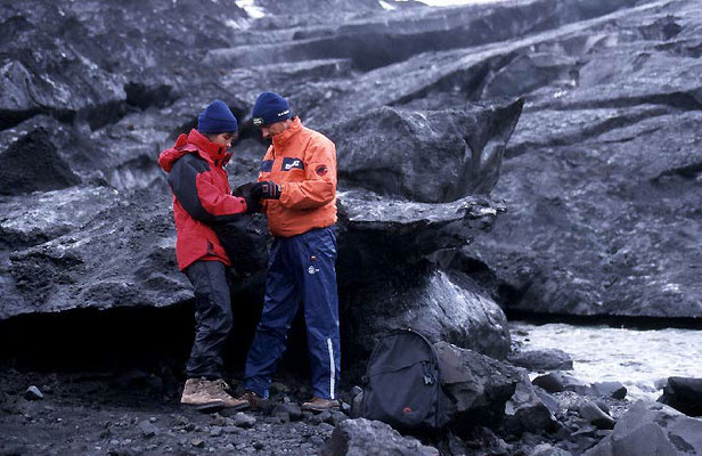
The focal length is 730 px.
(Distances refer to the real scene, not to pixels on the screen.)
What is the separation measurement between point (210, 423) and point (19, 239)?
3.39 meters

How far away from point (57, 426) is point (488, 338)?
492 centimetres

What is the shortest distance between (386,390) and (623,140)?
11.2 m

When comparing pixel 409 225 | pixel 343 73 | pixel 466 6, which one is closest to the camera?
pixel 409 225

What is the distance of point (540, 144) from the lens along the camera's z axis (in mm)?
15461

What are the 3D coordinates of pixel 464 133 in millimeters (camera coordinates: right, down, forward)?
(1464, -1214, 9414)

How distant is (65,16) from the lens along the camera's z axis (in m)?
20.2

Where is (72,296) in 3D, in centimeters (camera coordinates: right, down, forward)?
(-228, 56, 596)

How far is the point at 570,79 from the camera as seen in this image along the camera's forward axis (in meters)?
19.7

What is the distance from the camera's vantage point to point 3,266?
6.37 meters

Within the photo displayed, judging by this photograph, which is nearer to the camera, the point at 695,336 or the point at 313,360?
the point at 313,360

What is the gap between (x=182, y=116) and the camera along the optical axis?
56.6ft

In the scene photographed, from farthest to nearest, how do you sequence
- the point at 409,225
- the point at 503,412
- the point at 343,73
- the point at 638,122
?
the point at 343,73 > the point at 638,122 > the point at 409,225 > the point at 503,412

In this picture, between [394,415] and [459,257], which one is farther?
[459,257]

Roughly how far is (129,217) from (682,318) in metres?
7.67

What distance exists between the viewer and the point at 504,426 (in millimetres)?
5395

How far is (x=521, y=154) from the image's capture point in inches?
601

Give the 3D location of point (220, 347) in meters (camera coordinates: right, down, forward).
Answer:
(-0.98, 0.89, 5.48)

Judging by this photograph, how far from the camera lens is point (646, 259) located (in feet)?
38.2

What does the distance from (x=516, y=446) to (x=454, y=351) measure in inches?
31.3

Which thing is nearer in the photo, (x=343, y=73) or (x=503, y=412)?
(x=503, y=412)

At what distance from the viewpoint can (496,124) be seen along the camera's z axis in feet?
33.6

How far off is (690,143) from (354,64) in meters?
14.2
